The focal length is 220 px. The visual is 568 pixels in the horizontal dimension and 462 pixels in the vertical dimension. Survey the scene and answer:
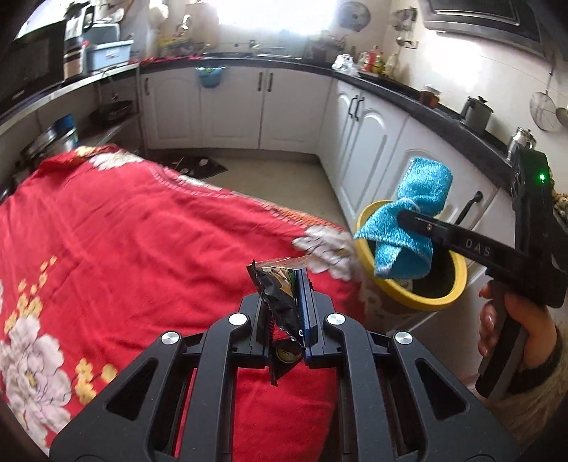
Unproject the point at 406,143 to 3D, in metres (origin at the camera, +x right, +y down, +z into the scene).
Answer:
(0.388, -0.263, 0.580)

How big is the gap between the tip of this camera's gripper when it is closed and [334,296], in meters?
0.114

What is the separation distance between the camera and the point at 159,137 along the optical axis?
4.243ft

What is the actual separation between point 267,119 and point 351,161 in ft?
2.202

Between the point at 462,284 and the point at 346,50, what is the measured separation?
6.135ft

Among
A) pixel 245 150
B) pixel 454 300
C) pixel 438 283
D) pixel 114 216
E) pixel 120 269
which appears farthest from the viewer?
pixel 245 150

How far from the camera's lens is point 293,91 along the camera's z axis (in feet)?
3.922

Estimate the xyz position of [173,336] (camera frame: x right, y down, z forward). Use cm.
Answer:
(-4.0, 4.0, 6.5)

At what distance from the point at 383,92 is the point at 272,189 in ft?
2.838

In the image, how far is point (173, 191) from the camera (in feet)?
0.995

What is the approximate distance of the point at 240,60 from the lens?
39.95 inches

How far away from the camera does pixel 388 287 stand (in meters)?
0.308

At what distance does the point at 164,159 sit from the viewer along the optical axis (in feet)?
4.477

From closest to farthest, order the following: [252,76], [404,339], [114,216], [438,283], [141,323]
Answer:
1. [404,339]
2. [141,323]
3. [114,216]
4. [438,283]
5. [252,76]

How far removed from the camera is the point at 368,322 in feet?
1.410

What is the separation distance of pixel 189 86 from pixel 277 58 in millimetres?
595

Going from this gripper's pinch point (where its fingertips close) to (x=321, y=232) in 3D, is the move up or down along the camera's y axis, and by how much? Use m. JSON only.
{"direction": "up", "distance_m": 0.026}

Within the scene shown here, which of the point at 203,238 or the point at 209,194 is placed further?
the point at 209,194

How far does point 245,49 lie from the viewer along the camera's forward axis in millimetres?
1342

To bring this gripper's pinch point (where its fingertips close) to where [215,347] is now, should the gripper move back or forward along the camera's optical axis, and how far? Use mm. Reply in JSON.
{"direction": "back", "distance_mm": 68}

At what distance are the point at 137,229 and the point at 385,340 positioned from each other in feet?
0.933

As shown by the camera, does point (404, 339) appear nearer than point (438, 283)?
Yes

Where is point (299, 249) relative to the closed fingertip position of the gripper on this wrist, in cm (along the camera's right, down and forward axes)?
(1.9, -0.7, 13.0)

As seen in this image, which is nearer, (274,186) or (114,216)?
(114,216)

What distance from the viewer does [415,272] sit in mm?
169

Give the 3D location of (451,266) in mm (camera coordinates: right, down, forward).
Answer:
(370, 90, 373)

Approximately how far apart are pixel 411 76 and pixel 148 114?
1884mm
